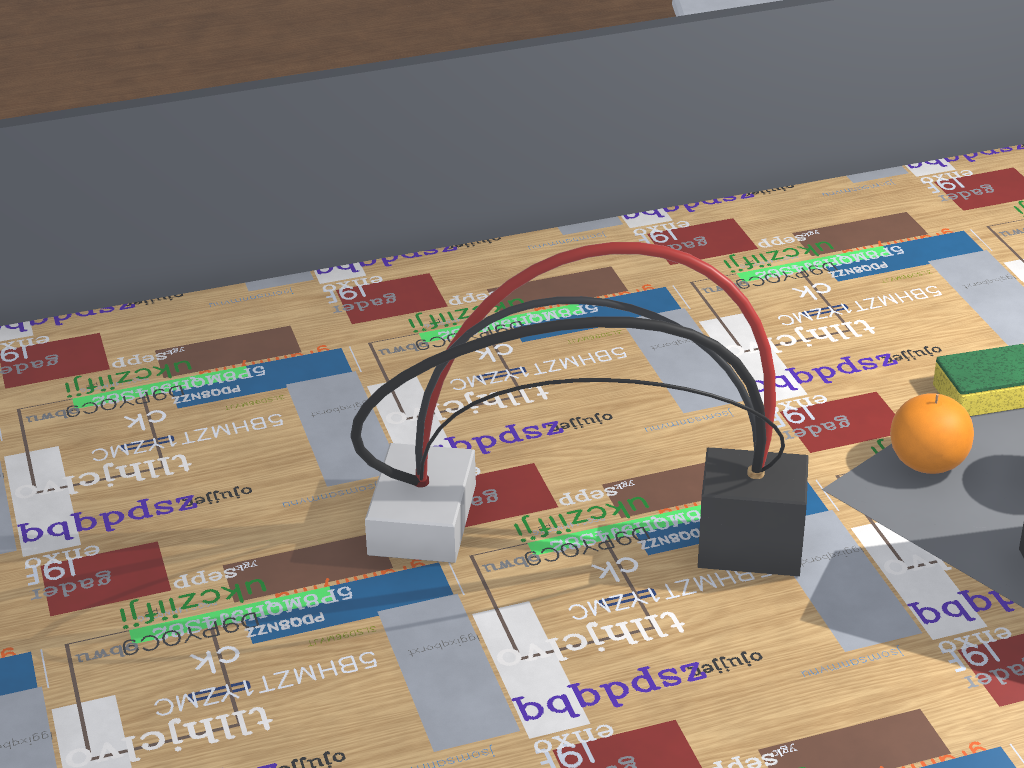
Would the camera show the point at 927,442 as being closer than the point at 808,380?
Yes

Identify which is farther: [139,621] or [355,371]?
[355,371]

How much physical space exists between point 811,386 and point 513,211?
450 millimetres

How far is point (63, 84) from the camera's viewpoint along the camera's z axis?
406.2cm

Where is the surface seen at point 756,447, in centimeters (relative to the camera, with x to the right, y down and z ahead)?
(22.3, 5.8, 179.5)

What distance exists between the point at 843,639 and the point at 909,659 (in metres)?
0.061

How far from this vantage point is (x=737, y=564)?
6.027 feet

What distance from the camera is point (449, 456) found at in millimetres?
1917

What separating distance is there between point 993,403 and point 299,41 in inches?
98.36

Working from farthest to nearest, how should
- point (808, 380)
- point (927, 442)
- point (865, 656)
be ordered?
point (808, 380)
point (927, 442)
point (865, 656)

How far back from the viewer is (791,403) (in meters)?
2.062

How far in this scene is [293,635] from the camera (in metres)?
1.779

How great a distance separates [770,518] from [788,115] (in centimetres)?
73.8

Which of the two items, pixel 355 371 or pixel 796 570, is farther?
pixel 355 371

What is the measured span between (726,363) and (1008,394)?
39.1cm

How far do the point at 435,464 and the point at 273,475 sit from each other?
17.8cm

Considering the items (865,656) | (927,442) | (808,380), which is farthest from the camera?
(808,380)

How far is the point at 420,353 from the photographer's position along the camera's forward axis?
7.042ft

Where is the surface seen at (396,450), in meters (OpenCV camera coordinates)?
(-0.113, 0.065, 1.926)

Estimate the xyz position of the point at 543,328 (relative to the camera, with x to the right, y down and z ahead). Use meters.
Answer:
(0.027, -0.047, 1.674)

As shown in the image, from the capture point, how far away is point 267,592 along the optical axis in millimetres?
1828

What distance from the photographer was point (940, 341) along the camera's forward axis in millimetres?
2153

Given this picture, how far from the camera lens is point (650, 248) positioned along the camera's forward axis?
5.699 ft
